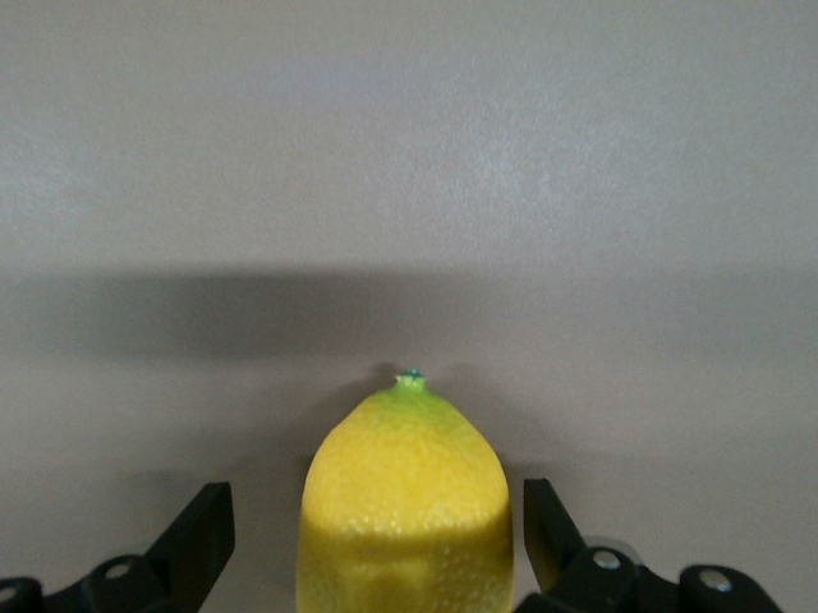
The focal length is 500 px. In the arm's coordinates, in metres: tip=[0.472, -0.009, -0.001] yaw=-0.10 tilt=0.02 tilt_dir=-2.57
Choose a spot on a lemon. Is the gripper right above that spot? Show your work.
Lemon: pixel (404, 530)
Where the gripper would land: (379, 488)
Offset right in the image ≈ 0.009 m
Offset up in the image ≈ 0.014 m, after correcting for the viewing angle (in raw pixels, the point is below the landing spot)
Image right, in the arm's axes = (cos(yaw), sin(yaw)) = (cos(-0.10), sin(-0.10)) = (0.995, -0.100)
Image up, in the arm's axes = (-sin(yaw), cos(yaw)) = (0.100, 0.995)
Move = offset right * image right + offset up * image up = 0.009 * (0.995, -0.100) + 0.014 * (0.100, 0.995) = (0.010, 0.013) m
New position = tip + move = (0.472, -0.009) + (0.010, 0.013) = (0.482, 0.004) m
Length of the move = sqrt(0.010^2 + 0.013^2) = 0.016 m
Lined up (within 0.02 m)? 0.016 < 0.02, so yes
